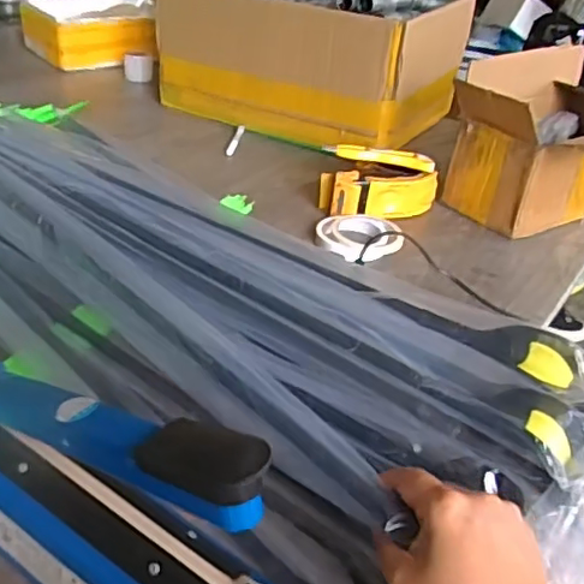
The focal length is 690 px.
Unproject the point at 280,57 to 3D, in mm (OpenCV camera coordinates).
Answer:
(-18, -373, 1106)

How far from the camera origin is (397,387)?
19.40 inches

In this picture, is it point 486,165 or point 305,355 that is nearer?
point 305,355

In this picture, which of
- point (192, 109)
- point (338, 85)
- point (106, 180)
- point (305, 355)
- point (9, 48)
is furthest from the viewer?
point (9, 48)

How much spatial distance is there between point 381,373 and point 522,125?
1.592ft

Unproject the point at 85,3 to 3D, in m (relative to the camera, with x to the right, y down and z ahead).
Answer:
(-0.463, -0.649, 1.551)

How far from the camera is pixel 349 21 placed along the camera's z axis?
1.034 meters

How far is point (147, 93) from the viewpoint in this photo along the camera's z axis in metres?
1.331

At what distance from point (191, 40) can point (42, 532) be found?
92.5 cm

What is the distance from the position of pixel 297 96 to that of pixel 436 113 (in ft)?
0.885

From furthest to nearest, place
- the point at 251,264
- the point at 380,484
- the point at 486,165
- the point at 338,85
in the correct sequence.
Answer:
the point at 338,85
the point at 486,165
the point at 251,264
the point at 380,484

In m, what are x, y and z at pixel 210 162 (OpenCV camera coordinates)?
(-0.124, -0.198, 1.062)

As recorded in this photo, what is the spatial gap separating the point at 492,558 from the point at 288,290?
281mm

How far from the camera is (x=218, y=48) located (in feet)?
3.768

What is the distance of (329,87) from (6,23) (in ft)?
3.209

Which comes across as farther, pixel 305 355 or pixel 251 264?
pixel 251 264

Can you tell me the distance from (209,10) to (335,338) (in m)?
0.795

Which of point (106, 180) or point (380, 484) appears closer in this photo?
point (380, 484)

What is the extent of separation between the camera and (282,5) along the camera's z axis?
1078 millimetres

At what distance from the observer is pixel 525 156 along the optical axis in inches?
34.41

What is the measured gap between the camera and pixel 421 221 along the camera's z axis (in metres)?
1.019

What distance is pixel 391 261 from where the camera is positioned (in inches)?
34.55

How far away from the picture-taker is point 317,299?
0.568 meters
